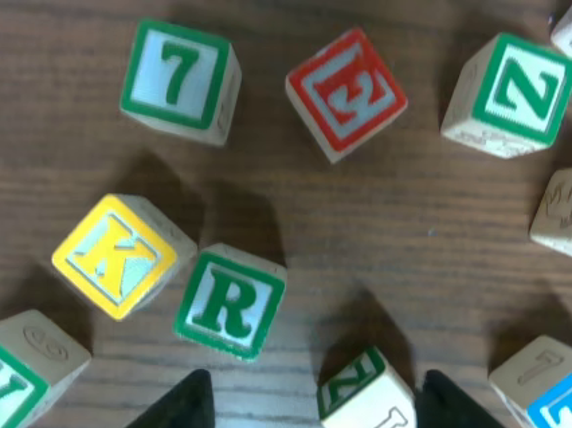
To put the blue-lettered cube located at x=560, y=396 dead centre, is aiming the camera a bit more to the left the correct fix?
no

To drag a cursor across this photo from the red-lettered cube located at x=345, y=94 to the yellow-faced cube located at x=125, y=250, which way would you move the mouse, right or left?
left

Should someone who says the yellow-faced cube located at x=125, y=250 appears right of the gripper in the wrist camera view be corrected?
yes

If the blue-lettered cube located at x=560, y=396 swapped spots with whatever lies at the centre of the frame, would the centre item head right or left?
right

Reading the picture downward from its upper edge, which comes last, the red-lettered cube located at x=345, y=94 or the yellow-faced cube located at x=125, y=250?
the yellow-faced cube

